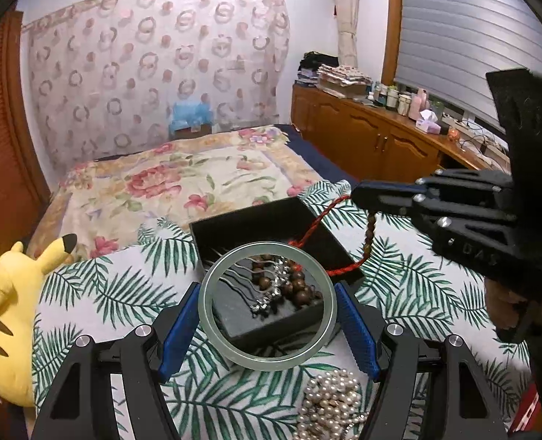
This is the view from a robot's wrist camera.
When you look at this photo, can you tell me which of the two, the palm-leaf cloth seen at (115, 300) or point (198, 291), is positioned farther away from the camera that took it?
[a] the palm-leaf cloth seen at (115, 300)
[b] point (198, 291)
[a] the palm-leaf cloth seen at (115, 300)
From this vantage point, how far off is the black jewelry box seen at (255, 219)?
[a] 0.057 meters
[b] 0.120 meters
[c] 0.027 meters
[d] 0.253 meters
[d] 0.253 meters
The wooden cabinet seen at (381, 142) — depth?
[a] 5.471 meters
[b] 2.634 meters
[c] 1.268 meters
[c] 1.268 meters
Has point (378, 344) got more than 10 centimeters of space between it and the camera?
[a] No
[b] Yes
[a] No
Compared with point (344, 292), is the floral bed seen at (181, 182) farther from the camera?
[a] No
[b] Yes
[b] Yes
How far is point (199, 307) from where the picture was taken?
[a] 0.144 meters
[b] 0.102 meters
[b] 0.102 meters
